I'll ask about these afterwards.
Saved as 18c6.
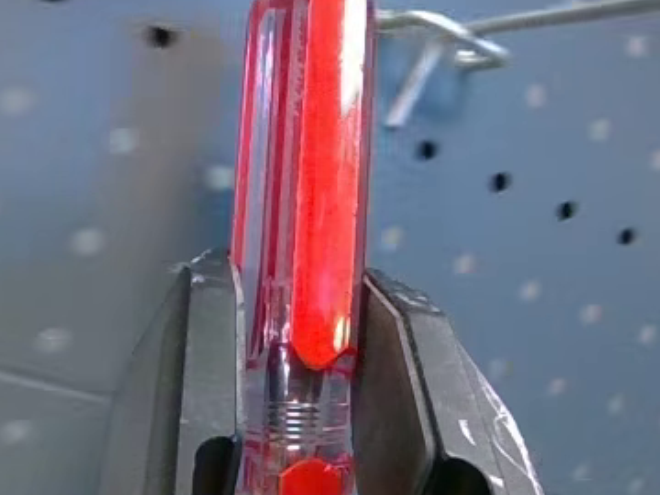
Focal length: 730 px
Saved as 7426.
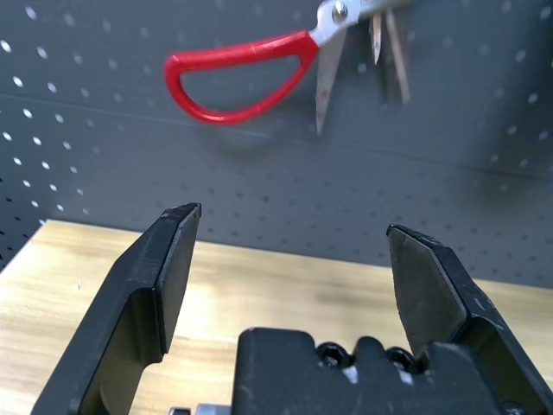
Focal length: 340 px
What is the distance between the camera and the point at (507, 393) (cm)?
7.0 cm.
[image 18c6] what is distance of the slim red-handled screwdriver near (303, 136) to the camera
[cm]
11.8 cm.
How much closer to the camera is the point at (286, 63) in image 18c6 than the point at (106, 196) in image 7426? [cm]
17.4 cm.
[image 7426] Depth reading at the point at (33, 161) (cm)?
28.1 cm.
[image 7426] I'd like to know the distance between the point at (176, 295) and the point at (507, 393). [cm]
8.3 cm.
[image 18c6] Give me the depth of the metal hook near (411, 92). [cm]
18.2 cm.
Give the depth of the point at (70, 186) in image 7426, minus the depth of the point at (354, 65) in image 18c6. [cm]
16.8 cm.
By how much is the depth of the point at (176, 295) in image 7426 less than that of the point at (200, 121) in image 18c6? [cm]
6.4 cm.
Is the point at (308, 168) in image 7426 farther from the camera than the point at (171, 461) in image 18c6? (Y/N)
Y.
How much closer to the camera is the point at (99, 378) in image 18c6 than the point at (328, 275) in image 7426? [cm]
14.9 cm.
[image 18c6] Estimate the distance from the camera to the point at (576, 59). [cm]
20.0 cm.
